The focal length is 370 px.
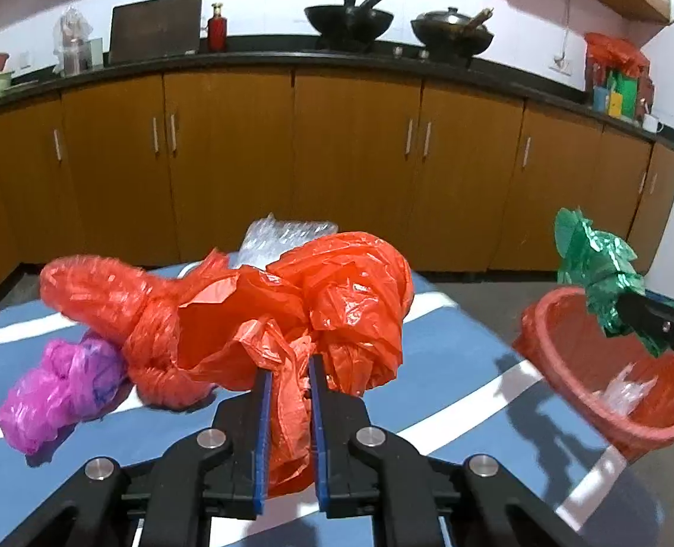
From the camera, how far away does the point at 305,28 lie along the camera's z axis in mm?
1293

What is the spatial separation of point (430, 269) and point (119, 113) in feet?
3.901

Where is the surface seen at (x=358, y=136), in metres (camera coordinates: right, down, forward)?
(0.070, -0.408, 1.039)

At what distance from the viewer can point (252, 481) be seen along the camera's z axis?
0.204 ft

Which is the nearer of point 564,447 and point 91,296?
point 91,296

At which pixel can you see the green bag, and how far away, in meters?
(597, 269), 0.182 meters

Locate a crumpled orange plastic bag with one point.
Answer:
[341,298]

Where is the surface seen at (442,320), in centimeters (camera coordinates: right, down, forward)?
(11.3, 4.9, 37.6)

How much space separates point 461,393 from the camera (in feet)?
0.971

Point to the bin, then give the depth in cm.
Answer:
(555, 317), 45.6 cm

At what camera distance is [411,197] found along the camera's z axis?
1.164 m

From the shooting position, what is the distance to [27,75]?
3.694 ft

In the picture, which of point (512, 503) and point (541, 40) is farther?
point (541, 40)

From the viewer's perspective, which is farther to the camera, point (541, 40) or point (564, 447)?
point (541, 40)

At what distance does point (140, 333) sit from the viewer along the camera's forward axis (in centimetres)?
22.4

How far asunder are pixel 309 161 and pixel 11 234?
1.212 meters

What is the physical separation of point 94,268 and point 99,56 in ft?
4.926

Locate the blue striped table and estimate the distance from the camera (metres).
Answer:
(442,399), 0.290 metres

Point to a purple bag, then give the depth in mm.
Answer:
(62,388), 204 mm

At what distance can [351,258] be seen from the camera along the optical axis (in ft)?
0.428

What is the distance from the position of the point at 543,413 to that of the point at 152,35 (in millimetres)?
1711

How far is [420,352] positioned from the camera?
0.337 meters
